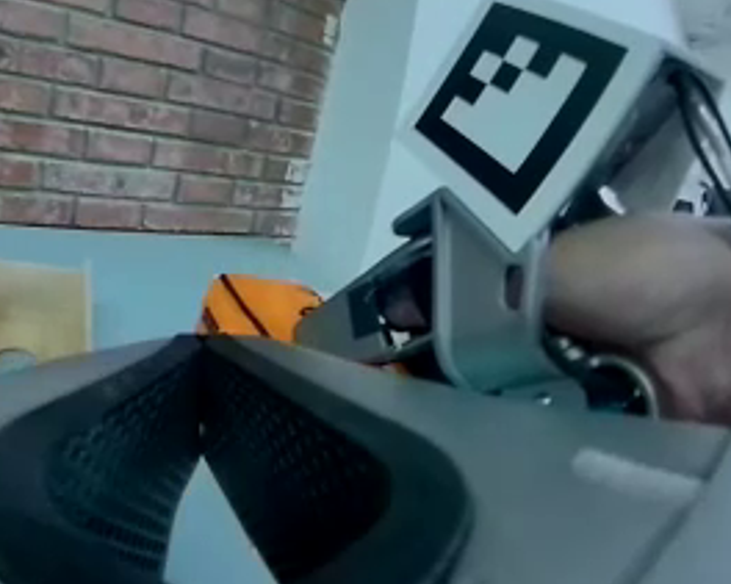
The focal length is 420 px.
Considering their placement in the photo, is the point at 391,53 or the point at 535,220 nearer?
the point at 535,220

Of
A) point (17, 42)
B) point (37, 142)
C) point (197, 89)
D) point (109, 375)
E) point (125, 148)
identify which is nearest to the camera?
point (109, 375)

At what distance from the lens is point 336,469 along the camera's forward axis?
0.272ft

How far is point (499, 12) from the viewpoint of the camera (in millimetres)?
118

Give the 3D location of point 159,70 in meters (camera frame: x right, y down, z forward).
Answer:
(-0.317, -0.345, 0.545)

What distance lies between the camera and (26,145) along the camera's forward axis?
449 millimetres

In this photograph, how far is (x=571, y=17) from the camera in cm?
10.3

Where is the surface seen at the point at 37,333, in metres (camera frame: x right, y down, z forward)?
(-0.295, 0.062, 0.328)

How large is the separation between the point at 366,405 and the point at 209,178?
717 millimetres

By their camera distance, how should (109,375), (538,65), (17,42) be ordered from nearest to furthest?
(109,375), (538,65), (17,42)

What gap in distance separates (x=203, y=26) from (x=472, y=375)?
68.8 cm

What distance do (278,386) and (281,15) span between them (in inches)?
30.91

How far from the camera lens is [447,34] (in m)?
0.745

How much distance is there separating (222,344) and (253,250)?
695 millimetres

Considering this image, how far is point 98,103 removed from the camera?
1.637 feet

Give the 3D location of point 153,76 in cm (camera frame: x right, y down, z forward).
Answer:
(-32.6, -33.4, 54.3)

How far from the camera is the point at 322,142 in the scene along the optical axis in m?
0.852

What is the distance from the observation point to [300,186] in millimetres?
888

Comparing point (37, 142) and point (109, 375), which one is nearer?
point (109, 375)

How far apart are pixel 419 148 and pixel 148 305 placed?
1.455ft

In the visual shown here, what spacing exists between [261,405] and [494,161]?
0.284ft

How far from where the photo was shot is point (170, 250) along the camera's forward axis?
0.642 m

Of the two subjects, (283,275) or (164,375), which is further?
(283,275)
